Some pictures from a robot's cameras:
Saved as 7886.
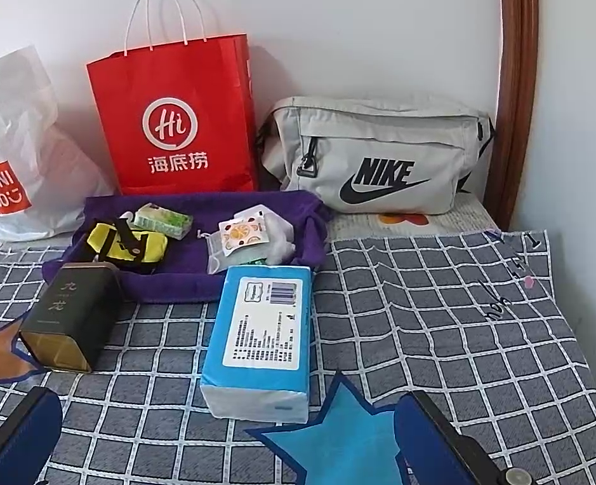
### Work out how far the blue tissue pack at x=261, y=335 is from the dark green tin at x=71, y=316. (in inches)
Roughly 7.8 inches.

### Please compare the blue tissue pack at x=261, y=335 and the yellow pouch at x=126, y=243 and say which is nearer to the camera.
The blue tissue pack, by the look of it.

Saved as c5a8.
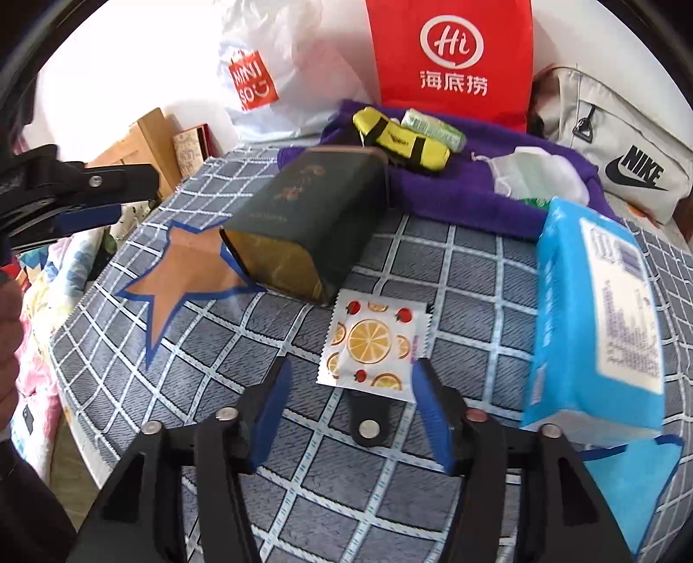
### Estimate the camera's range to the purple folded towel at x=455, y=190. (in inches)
Looks like 7.6 inches.

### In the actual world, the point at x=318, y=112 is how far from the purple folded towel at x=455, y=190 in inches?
They're about 10.5 inches apart.

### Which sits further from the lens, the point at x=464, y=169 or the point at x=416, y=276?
That's the point at x=464, y=169.

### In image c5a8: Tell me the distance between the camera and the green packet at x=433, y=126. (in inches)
Approximately 9.9 inches.

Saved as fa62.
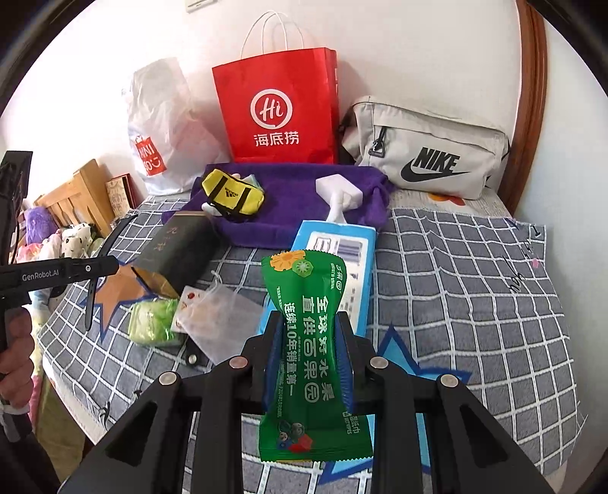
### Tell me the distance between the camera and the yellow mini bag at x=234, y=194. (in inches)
Looks like 15.0 inches.

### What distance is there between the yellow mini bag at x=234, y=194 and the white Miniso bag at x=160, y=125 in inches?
Estimated: 9.1 inches.

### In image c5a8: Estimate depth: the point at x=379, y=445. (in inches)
The camera is 5.0 inches from the point at x=379, y=445.

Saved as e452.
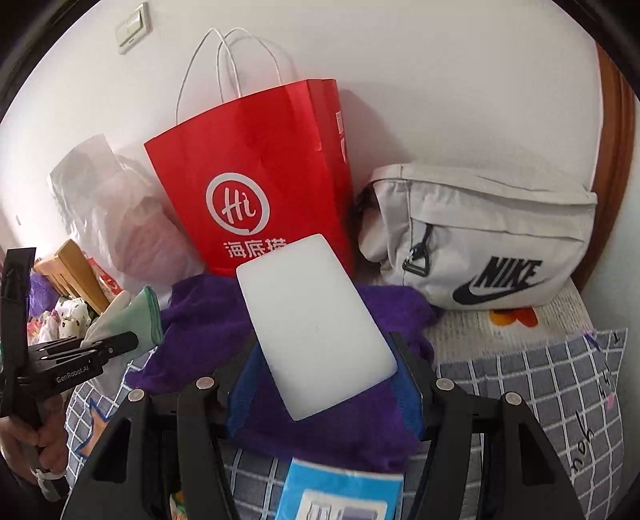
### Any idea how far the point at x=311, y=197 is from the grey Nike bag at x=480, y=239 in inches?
approx 7.4 inches

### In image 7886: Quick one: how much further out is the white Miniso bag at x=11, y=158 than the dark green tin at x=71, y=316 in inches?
I'd say 4.4 inches.

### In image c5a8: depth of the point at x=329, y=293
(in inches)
6.9 inches, roughly.

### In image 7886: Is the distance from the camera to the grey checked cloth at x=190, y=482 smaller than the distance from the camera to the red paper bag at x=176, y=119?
yes

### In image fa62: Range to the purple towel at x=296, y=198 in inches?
16.5 inches.

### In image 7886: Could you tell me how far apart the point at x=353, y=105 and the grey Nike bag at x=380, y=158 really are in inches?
3.5 inches

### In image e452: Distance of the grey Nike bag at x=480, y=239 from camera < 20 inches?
yes

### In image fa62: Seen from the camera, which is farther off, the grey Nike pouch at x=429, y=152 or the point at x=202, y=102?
That would be the point at x=202, y=102.

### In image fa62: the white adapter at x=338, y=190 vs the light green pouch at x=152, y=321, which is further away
I'd go with the white adapter.

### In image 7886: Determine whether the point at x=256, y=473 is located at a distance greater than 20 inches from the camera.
no

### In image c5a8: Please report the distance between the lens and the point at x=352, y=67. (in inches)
That's 13.0 inches.

